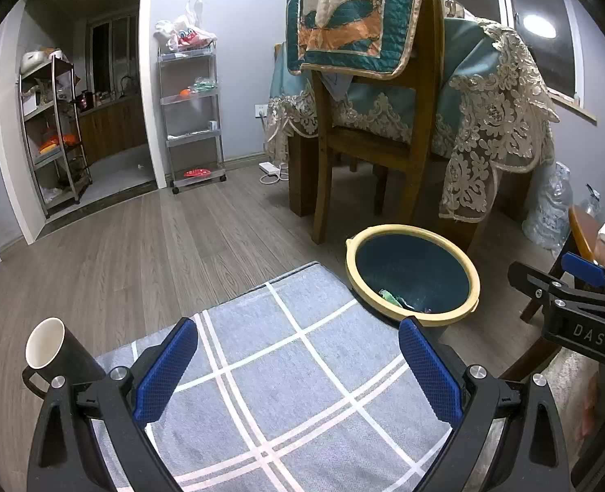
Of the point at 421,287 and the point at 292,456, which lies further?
the point at 421,287

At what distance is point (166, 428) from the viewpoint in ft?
0.682

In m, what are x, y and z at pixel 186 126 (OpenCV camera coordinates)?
(-0.681, -0.708, 1.248)

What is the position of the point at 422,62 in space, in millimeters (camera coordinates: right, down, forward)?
(238, -364, 355)

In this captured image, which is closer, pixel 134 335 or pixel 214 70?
pixel 134 335

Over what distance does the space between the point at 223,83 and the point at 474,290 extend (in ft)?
5.215

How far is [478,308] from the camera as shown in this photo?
64.3cm

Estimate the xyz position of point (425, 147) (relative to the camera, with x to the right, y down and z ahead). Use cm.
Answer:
(26.3, -21.1, 46.5)

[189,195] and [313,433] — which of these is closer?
[313,433]

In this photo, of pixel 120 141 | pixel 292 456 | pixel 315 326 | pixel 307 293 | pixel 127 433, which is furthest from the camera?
pixel 120 141

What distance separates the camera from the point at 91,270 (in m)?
0.763

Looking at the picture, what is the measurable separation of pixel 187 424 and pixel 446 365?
29.3 centimetres

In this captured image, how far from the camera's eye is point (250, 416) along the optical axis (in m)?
0.240

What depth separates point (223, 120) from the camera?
1402mm

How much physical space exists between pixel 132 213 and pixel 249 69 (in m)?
1.119

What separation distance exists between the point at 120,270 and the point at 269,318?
0.763 m

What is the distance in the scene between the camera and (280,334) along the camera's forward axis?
339 mm

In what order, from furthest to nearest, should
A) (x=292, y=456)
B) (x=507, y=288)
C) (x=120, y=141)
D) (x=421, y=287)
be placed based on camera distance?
(x=120, y=141) > (x=507, y=288) > (x=421, y=287) > (x=292, y=456)

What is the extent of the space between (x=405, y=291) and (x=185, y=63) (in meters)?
1.514

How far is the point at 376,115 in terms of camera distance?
56.6 cm

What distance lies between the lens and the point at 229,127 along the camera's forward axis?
1455 mm

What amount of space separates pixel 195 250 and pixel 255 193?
516mm

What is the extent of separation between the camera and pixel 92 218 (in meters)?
1.135
